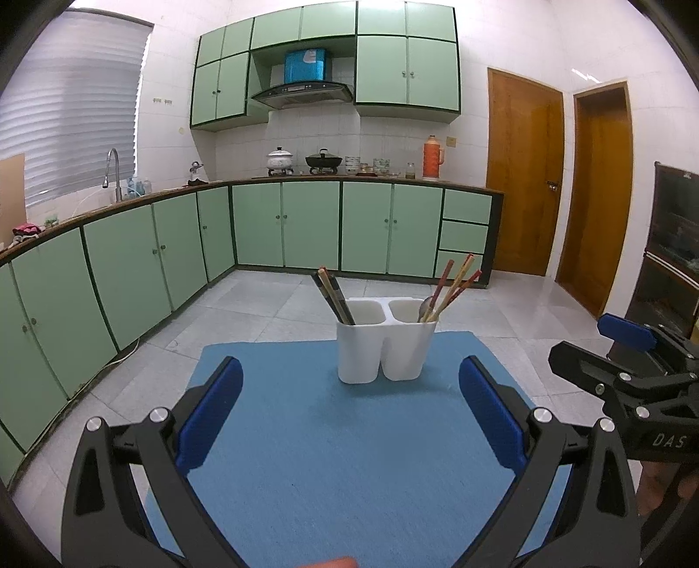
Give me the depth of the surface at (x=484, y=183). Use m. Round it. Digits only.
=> 2.1
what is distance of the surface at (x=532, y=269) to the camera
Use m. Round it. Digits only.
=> 2.4
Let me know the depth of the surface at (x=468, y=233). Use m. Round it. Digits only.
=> 1.8
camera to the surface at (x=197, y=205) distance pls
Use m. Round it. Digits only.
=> 1.6
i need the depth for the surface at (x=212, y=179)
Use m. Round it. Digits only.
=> 2.4
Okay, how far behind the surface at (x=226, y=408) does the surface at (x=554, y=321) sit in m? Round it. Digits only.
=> 1.4
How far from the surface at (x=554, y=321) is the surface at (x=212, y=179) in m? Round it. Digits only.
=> 3.3
